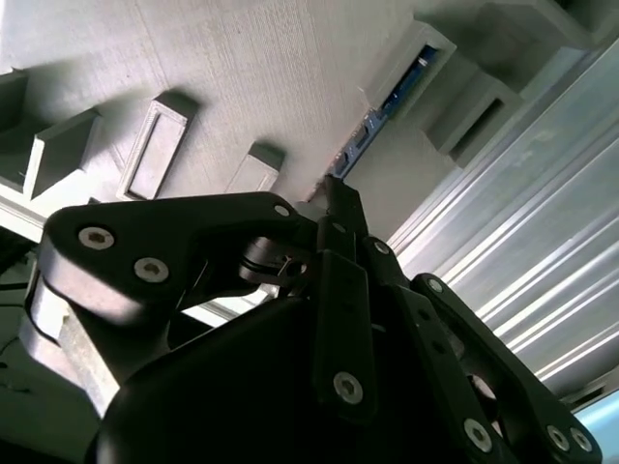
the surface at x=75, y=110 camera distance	0.182 m.
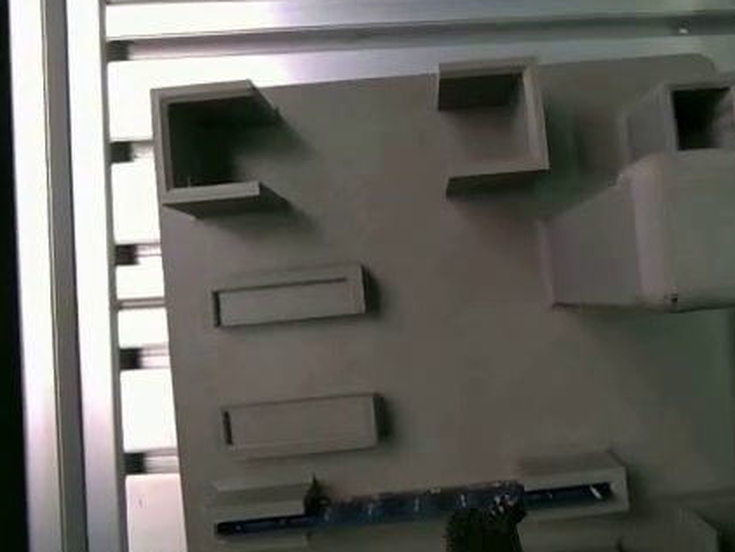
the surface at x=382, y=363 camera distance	0.259 m.
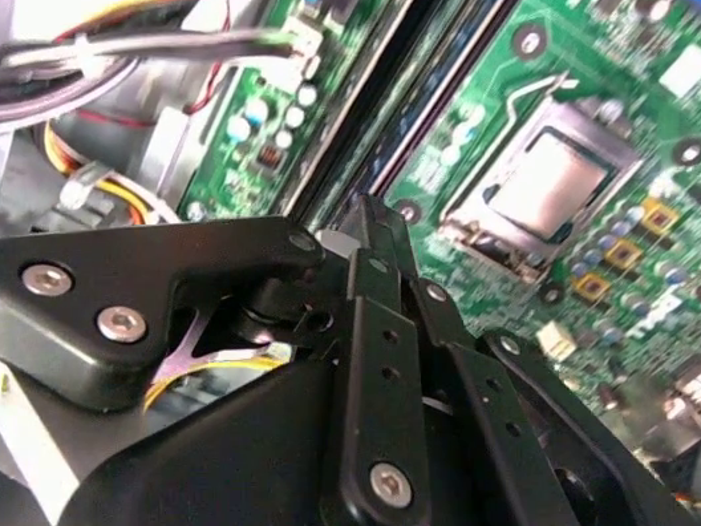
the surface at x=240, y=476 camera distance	0.065 m.
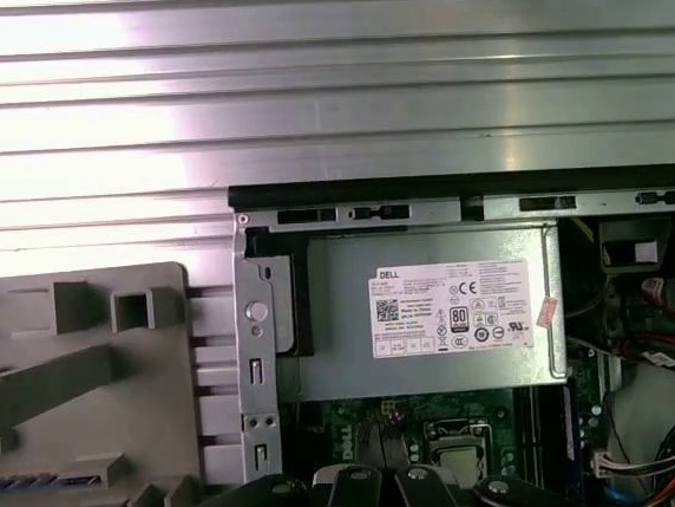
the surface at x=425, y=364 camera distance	0.222 m.
